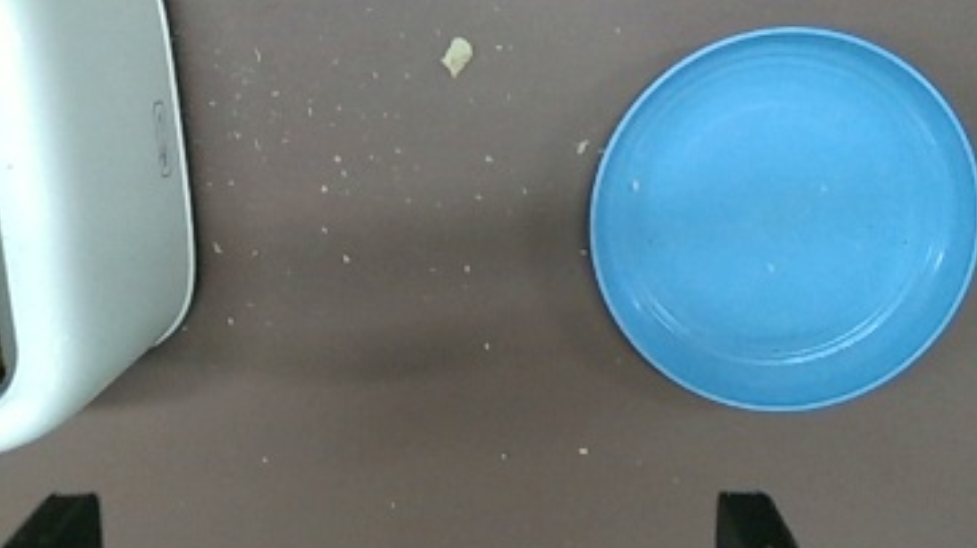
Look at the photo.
(1) Someone facing the camera is told to glance toward the blue plate located at (787, 218). With 12 o'clock straight ahead, should they glance nearer 3 o'clock or 9 o'clock?
Solution: 9 o'clock
(2) Would a gripper nudging the toaster located at (71, 165) straight to the image's closest side edge push it right or left?
Solution: Left
